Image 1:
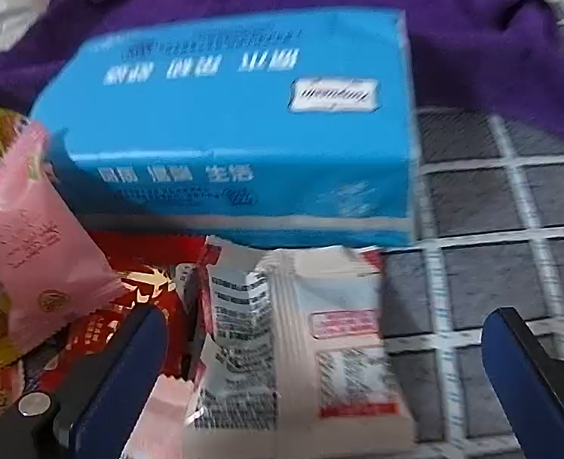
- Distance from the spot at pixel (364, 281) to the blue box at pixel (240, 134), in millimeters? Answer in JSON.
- {"estimate_mm": 63}
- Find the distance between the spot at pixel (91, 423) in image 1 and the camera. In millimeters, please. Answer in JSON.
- {"estimate_mm": 73}
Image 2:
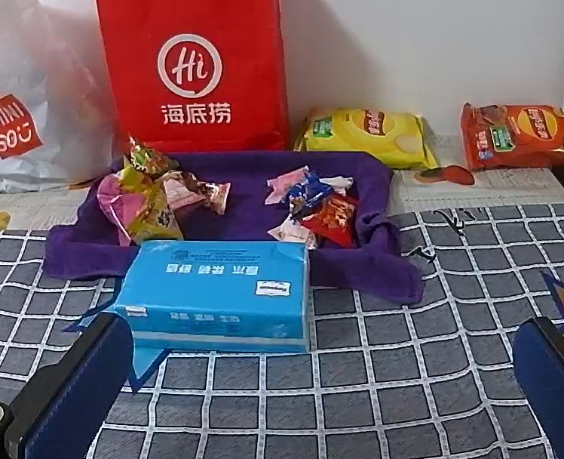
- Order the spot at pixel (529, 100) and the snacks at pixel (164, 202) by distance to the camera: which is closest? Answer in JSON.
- {"estimate": "snacks at pixel (164, 202)"}
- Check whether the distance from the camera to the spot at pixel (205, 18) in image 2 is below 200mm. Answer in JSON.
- {"estimate": false}
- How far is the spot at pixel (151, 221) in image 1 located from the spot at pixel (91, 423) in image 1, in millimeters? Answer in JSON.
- {"estimate_mm": 106}
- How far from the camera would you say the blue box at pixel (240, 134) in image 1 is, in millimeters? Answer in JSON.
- {"estimate_mm": 140}
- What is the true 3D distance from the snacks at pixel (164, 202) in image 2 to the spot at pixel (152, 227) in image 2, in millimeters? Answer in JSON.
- {"estimate_mm": 32}
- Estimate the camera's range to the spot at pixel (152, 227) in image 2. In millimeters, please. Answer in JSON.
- {"estimate_mm": 428}
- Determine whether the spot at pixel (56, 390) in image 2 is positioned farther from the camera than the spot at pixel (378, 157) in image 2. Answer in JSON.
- {"estimate": false}
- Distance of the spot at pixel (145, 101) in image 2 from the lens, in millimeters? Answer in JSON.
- {"estimate_mm": 577}
